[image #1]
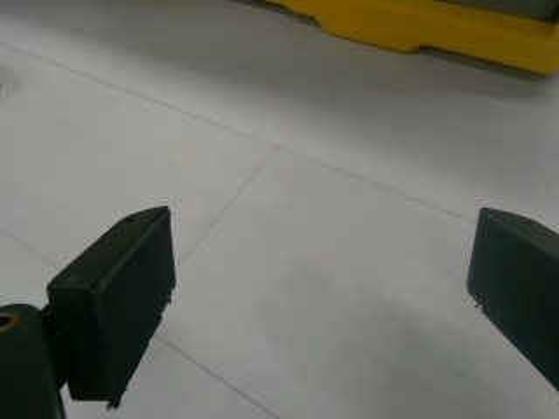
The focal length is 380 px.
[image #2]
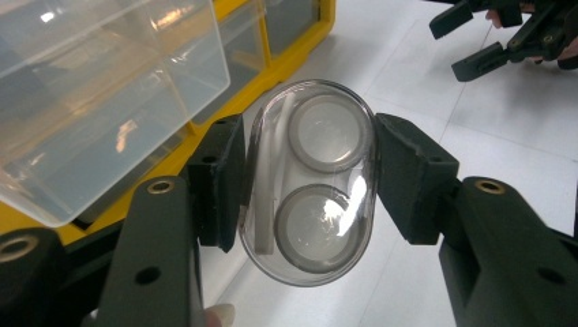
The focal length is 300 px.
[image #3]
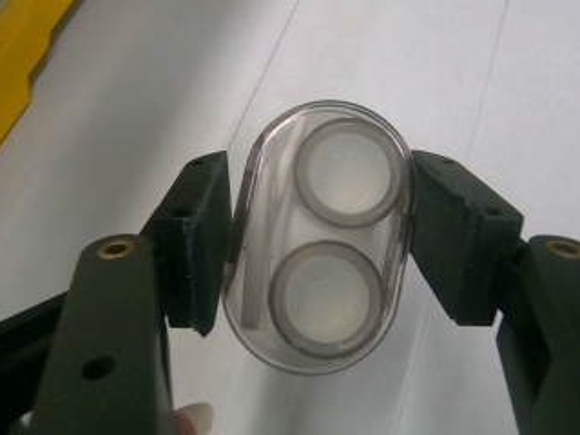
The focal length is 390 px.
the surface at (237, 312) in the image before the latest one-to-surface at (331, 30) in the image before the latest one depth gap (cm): 22
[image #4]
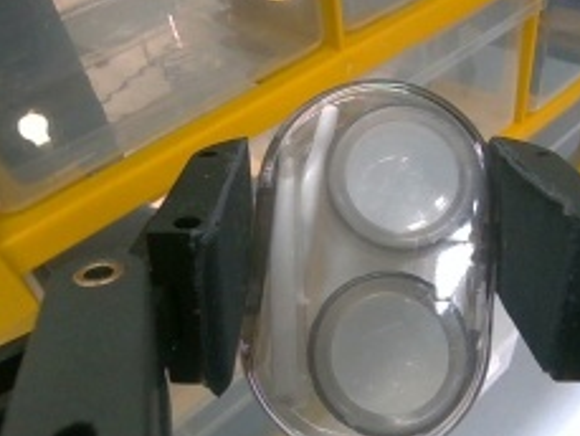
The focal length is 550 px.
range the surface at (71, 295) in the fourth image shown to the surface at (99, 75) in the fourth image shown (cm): 9
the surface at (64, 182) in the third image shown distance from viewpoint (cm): 16
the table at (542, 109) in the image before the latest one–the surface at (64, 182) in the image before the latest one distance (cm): 20
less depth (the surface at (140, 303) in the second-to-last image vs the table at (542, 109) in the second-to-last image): surface at (140, 303) in the second-to-last image
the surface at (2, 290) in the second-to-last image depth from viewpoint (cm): 15
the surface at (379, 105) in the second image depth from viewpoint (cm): 32
